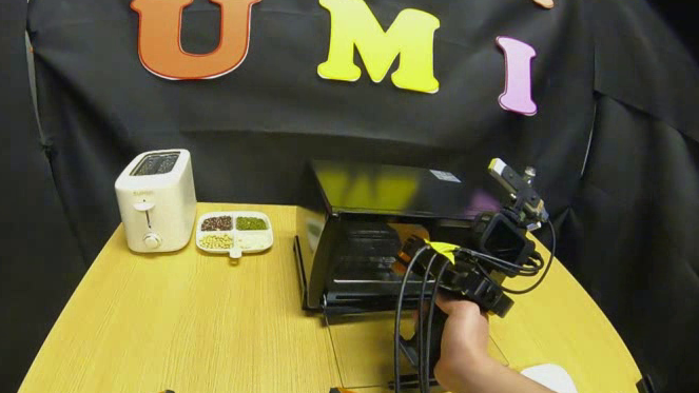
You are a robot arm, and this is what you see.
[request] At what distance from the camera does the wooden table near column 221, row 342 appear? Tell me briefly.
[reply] 0.369 metres, roughly.
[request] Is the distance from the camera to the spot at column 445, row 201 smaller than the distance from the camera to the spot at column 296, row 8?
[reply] yes
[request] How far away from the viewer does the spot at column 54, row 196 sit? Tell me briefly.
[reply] 0.598 metres from the camera.
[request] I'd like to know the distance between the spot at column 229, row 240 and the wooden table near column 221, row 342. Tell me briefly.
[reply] About 0.240 metres.
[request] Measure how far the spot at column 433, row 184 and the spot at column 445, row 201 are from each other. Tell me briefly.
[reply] 0.070 metres or so.
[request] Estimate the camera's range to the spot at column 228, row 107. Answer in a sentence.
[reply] The depth is 0.717 metres.
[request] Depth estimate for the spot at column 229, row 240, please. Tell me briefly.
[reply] Looks like 0.567 metres.
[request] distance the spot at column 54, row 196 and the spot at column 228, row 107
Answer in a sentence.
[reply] That's roughly 0.506 metres.
